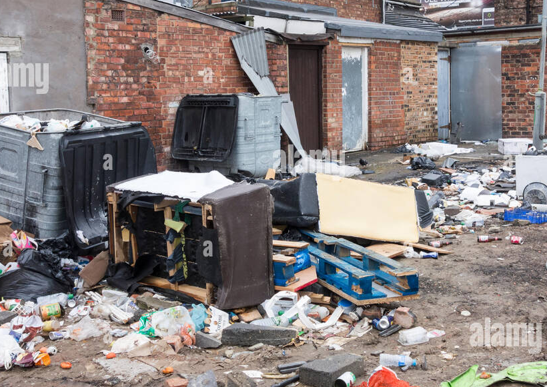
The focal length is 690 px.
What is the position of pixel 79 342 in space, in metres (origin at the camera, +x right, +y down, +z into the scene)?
(-1.44, 1.11, 5.24)

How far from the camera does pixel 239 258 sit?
543 cm

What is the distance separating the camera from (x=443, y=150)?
15.2 m

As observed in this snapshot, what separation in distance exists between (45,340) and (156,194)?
1410 millimetres

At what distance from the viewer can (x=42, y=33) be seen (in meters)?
9.27

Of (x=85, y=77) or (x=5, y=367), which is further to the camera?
(x=85, y=77)

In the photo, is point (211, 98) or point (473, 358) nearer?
point (473, 358)

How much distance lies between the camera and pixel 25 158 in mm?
7050

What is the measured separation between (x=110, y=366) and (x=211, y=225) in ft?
4.13

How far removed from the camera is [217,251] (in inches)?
214

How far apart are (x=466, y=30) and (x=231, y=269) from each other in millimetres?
14796

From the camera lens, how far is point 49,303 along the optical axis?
19.1 feet

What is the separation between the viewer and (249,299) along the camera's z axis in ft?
18.2

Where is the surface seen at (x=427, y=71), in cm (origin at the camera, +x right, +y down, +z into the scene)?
(391, -311, 1743)

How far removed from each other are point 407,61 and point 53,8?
380 inches

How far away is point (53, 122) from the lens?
7283 millimetres

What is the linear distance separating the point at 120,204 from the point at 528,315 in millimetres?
3522

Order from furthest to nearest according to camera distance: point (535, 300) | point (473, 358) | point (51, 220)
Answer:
point (51, 220) > point (535, 300) > point (473, 358)

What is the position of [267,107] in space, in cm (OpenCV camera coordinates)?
(-8, -133, 1071)

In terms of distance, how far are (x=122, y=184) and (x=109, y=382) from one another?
2.16m

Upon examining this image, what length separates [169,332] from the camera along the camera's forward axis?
522 centimetres

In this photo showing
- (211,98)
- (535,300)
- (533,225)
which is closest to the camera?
(535,300)
